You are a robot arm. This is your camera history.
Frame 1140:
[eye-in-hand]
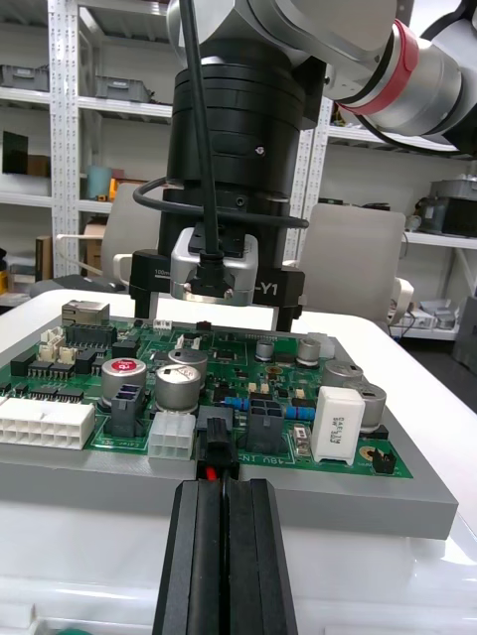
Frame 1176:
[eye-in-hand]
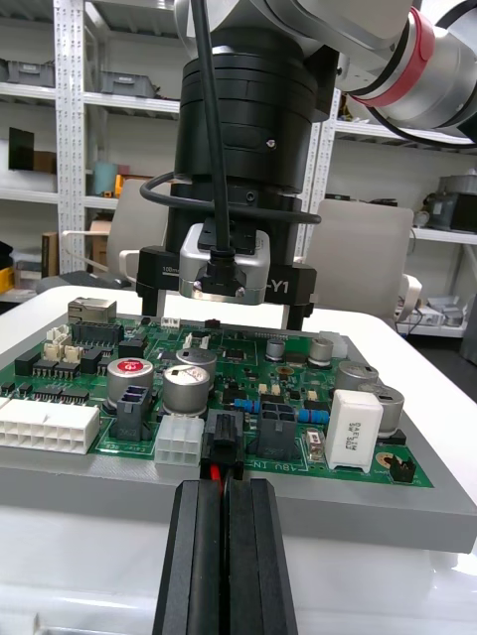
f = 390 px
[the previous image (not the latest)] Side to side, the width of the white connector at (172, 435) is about 1.5 cm.
